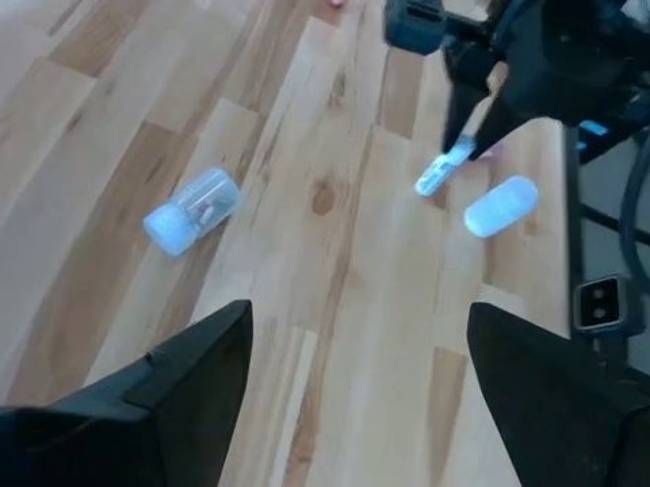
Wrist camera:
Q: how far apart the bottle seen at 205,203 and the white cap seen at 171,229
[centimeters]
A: Looks like 2.9 cm.
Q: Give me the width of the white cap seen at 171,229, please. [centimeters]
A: Around 3.1 cm across.
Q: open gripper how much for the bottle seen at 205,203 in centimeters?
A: 3.2 cm wide.
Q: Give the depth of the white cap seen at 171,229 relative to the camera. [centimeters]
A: Close to 28.6 cm.
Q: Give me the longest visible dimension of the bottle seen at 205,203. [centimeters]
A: 6.8 cm.
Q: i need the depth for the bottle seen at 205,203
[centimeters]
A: 30.0 cm or so.
